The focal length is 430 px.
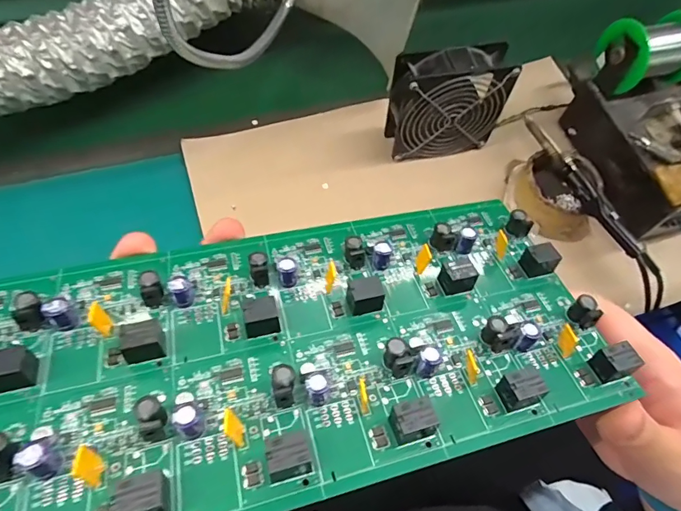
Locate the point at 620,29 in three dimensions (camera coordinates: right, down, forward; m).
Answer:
(0.288, -0.232, 0.434)

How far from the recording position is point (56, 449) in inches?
6.41

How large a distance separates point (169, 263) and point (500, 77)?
373 mm

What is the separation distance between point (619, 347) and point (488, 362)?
0.06 m

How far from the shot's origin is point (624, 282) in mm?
426

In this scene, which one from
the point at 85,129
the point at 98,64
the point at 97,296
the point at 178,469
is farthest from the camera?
the point at 85,129

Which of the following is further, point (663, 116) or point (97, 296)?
point (663, 116)

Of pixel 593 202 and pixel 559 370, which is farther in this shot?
pixel 593 202

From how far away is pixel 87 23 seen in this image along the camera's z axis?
44.3 cm

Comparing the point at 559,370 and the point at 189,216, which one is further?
the point at 189,216

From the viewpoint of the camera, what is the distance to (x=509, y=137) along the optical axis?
539 millimetres

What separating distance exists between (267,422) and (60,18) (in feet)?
1.55

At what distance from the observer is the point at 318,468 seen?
164 mm

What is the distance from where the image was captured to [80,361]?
188 millimetres

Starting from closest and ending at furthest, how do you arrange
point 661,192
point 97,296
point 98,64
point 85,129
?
point 97,296 → point 661,192 → point 98,64 → point 85,129

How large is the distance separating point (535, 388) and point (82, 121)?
0.72 m

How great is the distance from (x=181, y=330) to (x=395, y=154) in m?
0.36

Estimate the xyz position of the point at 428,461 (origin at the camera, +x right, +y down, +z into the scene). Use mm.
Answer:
(35, 81, 168)

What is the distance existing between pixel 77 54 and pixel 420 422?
0.49 metres

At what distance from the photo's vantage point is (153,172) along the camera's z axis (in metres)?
0.49

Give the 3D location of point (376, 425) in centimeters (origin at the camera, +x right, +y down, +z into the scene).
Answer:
(1.5, 6.9, 17.5)

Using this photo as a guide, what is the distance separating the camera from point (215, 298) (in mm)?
212

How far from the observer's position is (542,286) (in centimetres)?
22.7
